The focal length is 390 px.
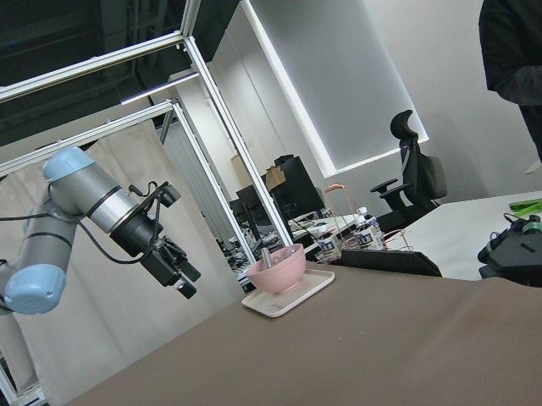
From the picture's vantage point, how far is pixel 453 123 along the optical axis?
9.554ft

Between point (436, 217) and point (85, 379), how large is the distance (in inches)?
63.84

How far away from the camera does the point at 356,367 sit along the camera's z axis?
62.2cm

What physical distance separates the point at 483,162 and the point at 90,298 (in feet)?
8.776

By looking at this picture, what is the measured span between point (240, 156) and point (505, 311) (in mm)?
990

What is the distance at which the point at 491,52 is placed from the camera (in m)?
1.298

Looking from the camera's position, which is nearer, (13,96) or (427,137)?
(13,96)

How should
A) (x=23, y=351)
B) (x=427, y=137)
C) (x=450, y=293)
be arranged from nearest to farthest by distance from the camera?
(x=450, y=293)
(x=23, y=351)
(x=427, y=137)

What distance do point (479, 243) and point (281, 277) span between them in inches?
22.50

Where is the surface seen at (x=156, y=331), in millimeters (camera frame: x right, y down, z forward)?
(-531, 598, 1796)

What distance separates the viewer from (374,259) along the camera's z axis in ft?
3.261

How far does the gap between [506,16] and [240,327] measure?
4.138 feet

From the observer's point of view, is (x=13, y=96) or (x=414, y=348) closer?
(x=414, y=348)

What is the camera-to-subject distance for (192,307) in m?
1.858

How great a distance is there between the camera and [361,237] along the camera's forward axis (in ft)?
3.661

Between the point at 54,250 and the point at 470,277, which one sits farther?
the point at 470,277

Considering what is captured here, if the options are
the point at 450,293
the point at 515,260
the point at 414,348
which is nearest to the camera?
the point at 414,348

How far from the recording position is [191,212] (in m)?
1.918

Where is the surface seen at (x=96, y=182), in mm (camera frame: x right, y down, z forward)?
(-293, -33, 652)

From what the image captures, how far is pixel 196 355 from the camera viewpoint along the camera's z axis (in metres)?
1.022

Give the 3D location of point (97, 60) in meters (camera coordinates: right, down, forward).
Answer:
(-0.557, -0.453, 1.251)

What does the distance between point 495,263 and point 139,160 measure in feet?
5.247

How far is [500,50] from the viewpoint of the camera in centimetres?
127.1
